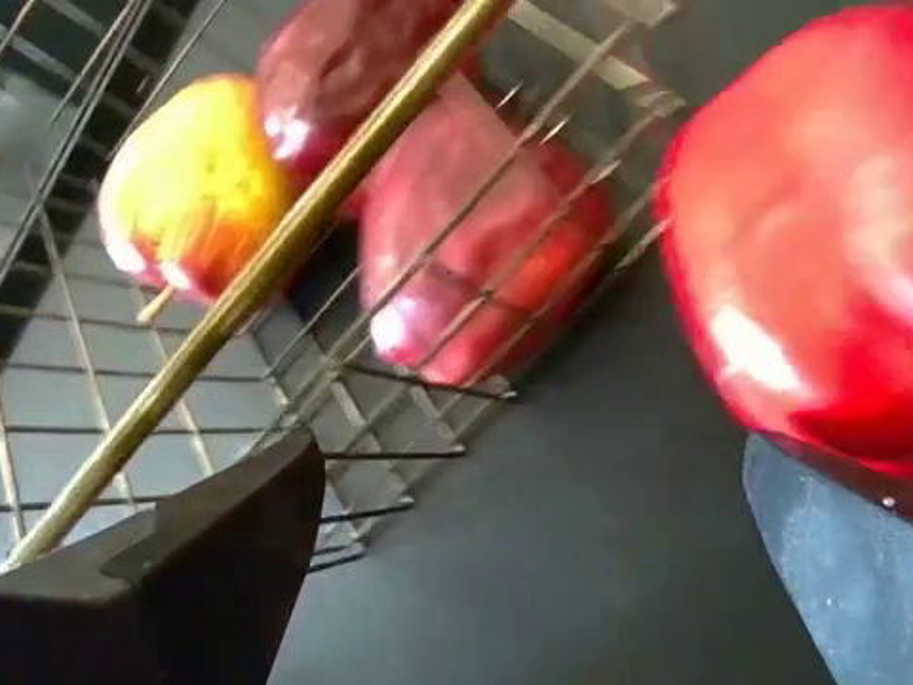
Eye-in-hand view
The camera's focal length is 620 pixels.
Question: What horizontal-and-vertical displacement aligns the gripper with the red tomato located at (x=872, y=198)?
Answer: Slide 4.6 cm to the right and 4.6 cm up.

